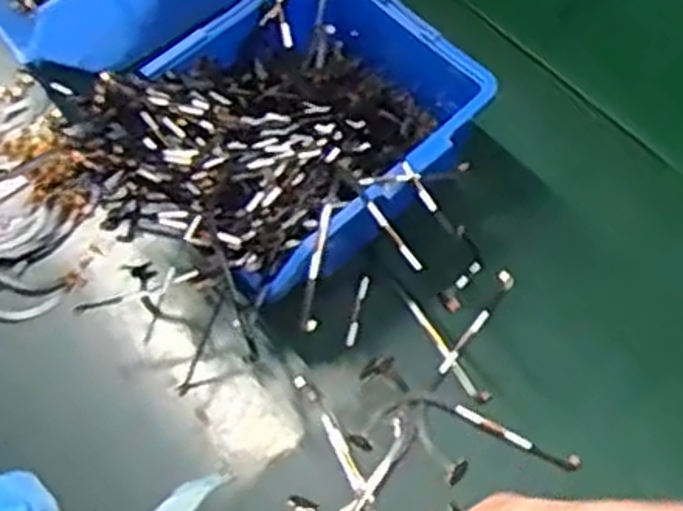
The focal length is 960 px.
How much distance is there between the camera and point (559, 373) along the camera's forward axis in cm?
38.9

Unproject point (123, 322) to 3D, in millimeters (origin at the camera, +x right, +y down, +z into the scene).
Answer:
(-89, 26, 419)

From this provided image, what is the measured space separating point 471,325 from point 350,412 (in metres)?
0.060

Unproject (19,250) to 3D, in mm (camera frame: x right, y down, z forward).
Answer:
(-137, -3, 439)

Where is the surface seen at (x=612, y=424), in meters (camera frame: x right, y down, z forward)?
(0.107, 0.067, 0.376)

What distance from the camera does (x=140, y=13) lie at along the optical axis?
1.495ft

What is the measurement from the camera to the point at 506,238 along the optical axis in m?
0.413

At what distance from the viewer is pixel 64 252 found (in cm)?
43.7

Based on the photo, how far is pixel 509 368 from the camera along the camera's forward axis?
1.286ft

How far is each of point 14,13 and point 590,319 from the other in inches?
11.91

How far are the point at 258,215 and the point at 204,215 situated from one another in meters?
0.020

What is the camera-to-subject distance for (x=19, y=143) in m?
0.464

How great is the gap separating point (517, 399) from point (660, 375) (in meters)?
0.059

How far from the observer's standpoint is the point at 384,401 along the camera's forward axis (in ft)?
1.280

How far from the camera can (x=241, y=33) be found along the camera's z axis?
0.415m

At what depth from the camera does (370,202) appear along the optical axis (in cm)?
36.0

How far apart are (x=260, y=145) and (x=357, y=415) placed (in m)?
0.116

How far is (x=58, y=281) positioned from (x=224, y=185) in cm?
9.5
